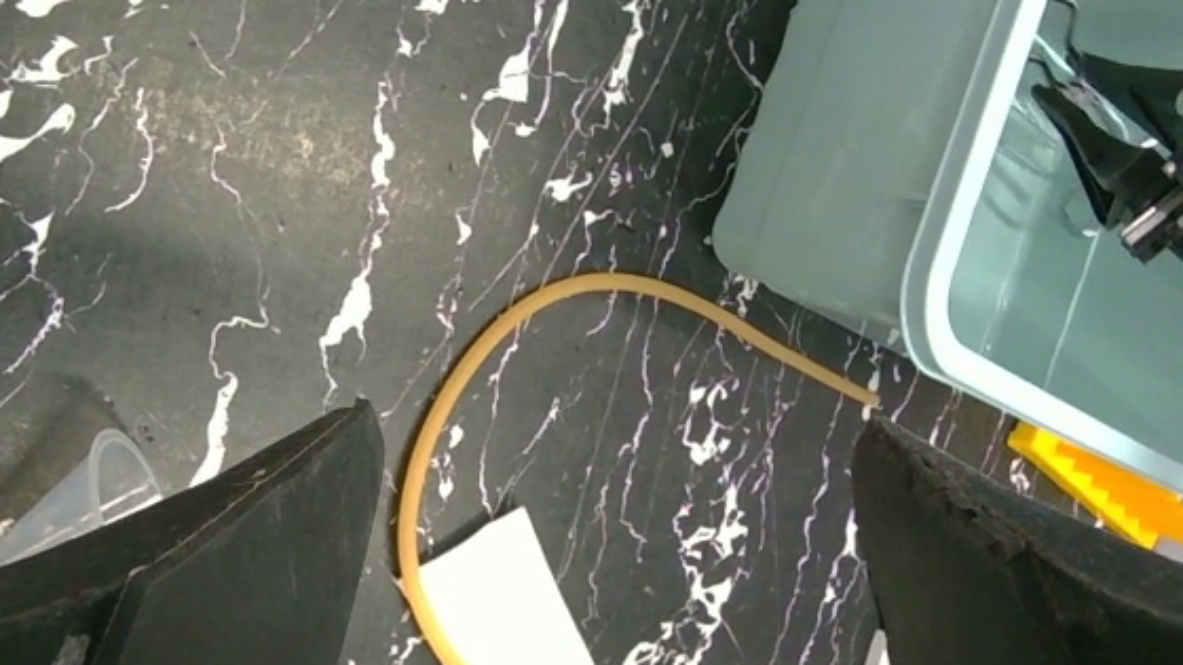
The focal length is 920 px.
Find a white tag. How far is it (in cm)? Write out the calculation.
Location: (486, 579)
Edges: (457, 650), (566, 602)
Size in pixels = √((566 − 457)² + (650 − 602)²) = 119 px
Real size ≈ 5.1 cm
Depth = focal length × real size ÷ size in pixels = 920 × 5.1 ÷ 119 = 39.4 cm
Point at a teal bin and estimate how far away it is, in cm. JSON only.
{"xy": [905, 210], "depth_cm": 31.3}
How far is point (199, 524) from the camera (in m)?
0.093
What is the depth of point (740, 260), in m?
0.397
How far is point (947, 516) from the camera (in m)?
0.104
